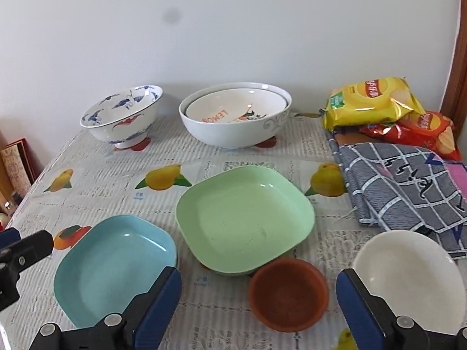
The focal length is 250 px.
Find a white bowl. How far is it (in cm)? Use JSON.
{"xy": [119, 121], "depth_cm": 34.7}
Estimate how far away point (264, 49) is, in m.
0.430
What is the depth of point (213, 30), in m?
0.398
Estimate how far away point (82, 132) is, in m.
0.500
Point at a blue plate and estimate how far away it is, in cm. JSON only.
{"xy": [115, 263], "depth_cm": 24.4}
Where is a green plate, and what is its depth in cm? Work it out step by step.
Position in the image: (237, 220)
Edges: (189, 246), (296, 188)
Size in the image = √((296 − 189)² + (246 − 188)²) = 122 px
Actual size ≈ 14.4 cm
Depth = focal length × actual size / size in the image = 250 × 14.4 / 122 = 29.5 cm
